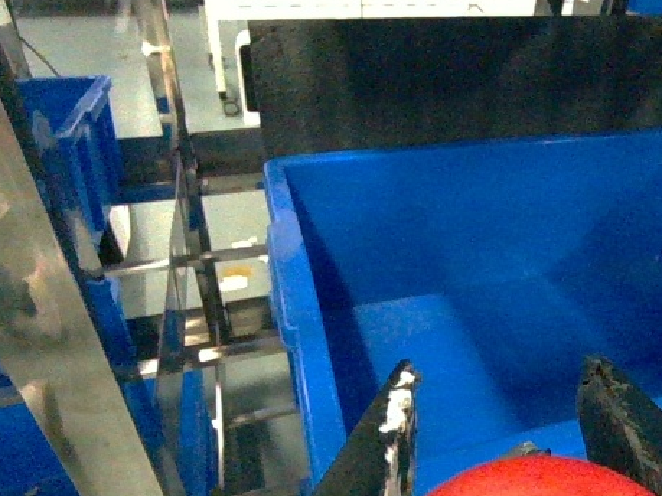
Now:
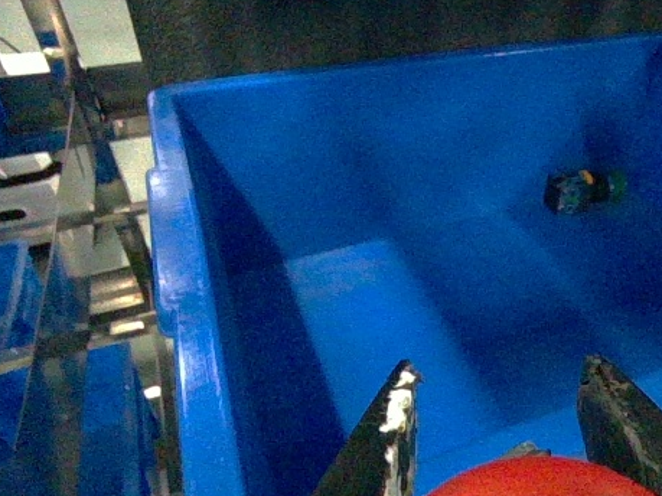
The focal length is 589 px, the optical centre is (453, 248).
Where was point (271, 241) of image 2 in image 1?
[345, 288]
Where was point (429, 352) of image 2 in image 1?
[474, 390]
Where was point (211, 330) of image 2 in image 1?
[323, 349]
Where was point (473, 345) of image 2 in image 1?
[512, 388]
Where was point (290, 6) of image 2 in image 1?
[379, 100]
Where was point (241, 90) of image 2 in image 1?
[335, 164]
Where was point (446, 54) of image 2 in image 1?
[502, 140]
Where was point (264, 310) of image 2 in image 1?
[336, 346]
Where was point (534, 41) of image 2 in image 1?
[577, 131]
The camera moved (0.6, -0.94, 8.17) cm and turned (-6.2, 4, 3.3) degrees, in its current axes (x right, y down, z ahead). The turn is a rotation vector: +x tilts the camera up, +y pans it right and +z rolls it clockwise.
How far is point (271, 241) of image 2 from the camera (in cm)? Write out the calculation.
Match in image 1: (345, 288)
Lens distortion: small
Without the rotation = (345, 288) rotated by (6.2, -4, -3.3) degrees = (303, 232)
Disparity in x = 303 - 271 = 32 px
Pixels from centre = 303 - 453 = -150 px
Depth = (focal length * move right - pixels from centre * move ahead) / disparity = (589 * 0.6 - (-150) * 8.17) / 32 = (353.4 - (-1225.5)) / 32 = 1578.9 / 32 = 49.3 cm
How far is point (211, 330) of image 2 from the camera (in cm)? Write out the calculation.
Match in image 1: (323, 349)
Lens distortion: small
Without the rotation = (323, 349) rotated by (6.2, -4, -3.3) degrees = (285, 294)
Disparity in x = 285 - 211 = 74 px
Pixels from centre = 285 - 453 = -168 px
Depth = (focal length * move right - pixels from centre * move ahead) / disparity = (589 * 0.6 - (-168) * 8.17) / 74 = (353.4 - (-1372.56)) / 74 = 1725.96 / 74 = 23.3 cm
